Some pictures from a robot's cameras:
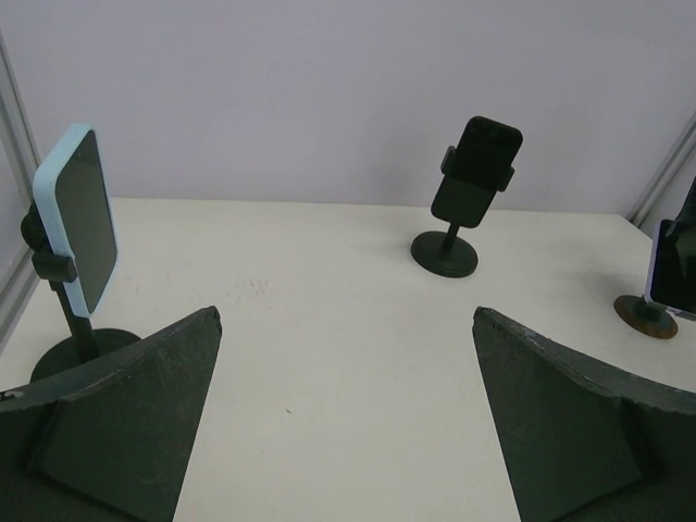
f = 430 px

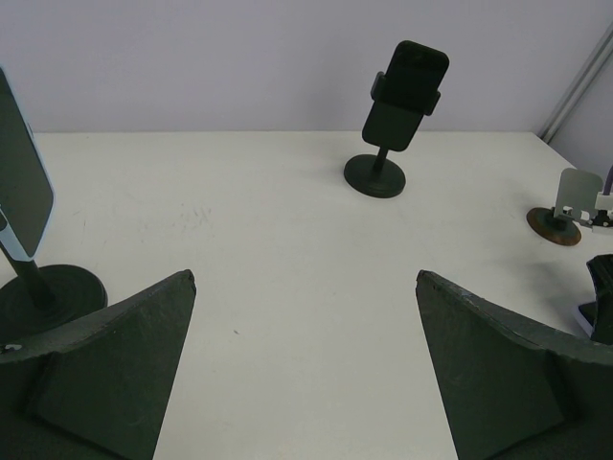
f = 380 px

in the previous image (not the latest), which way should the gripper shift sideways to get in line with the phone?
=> left
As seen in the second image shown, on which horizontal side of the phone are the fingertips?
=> left
